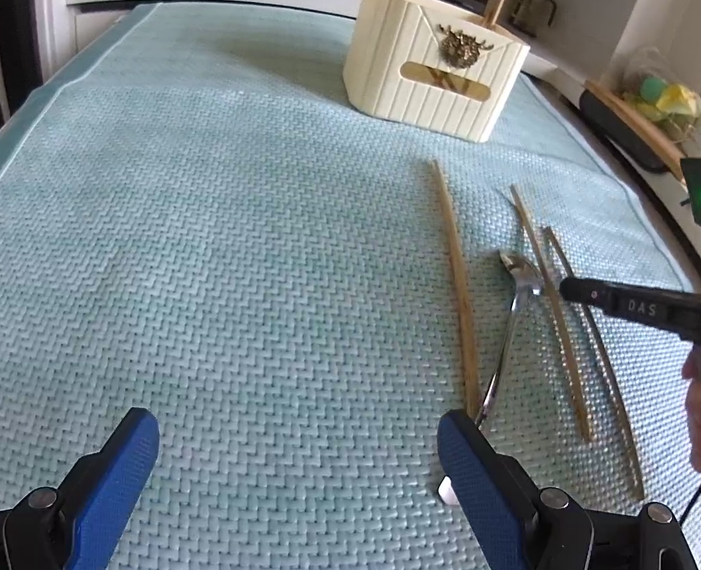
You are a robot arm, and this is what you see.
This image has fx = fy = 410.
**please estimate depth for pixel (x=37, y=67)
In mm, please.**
534 millimetres from the camera.

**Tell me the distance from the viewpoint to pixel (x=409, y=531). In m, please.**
I'd say 0.152 metres.

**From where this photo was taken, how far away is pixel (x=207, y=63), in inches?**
Roughly 15.7 inches.

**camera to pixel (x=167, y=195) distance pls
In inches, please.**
Close to 9.6 inches.

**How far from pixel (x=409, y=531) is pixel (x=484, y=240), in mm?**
Close to 214 millimetres.

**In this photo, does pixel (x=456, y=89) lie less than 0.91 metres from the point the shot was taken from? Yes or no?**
Yes.

